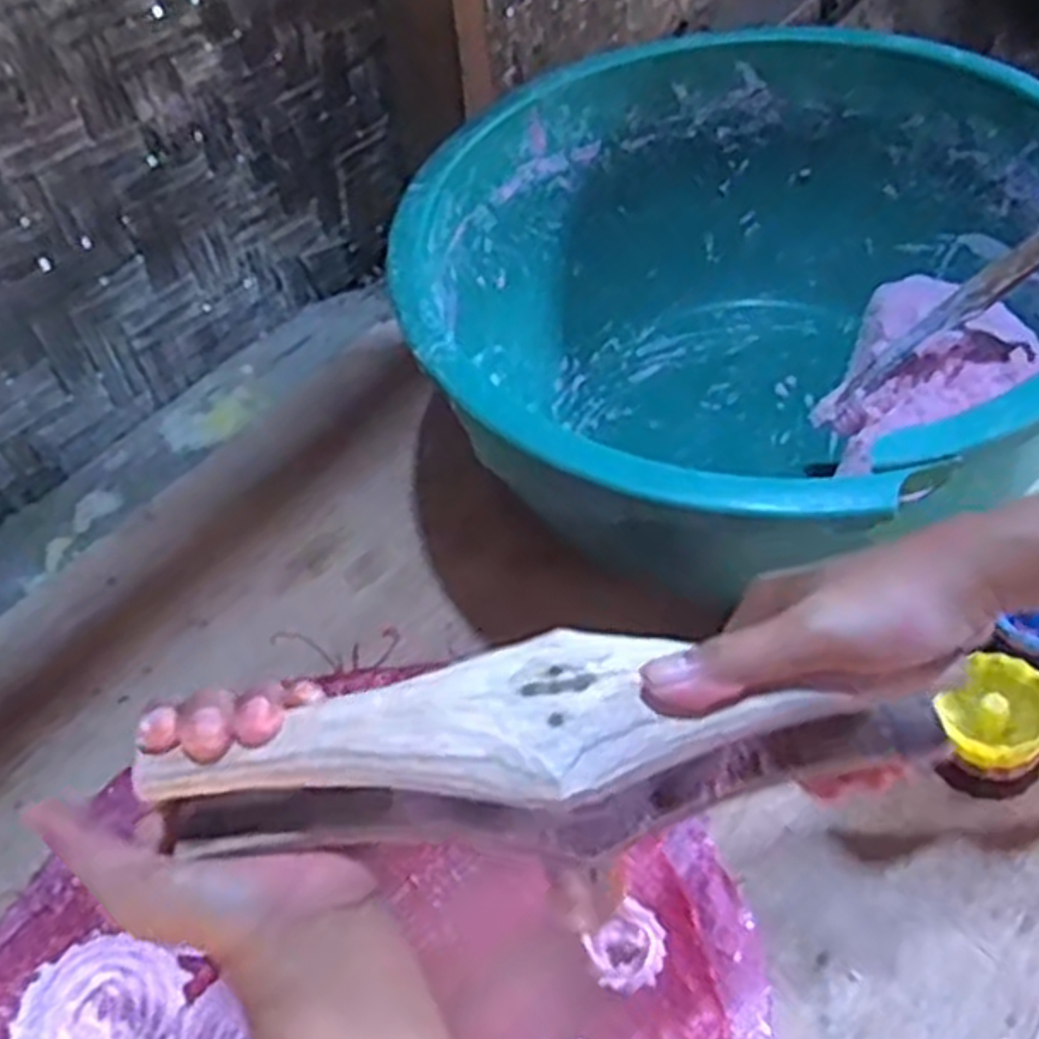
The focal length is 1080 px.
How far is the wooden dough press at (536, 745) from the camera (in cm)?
40.4
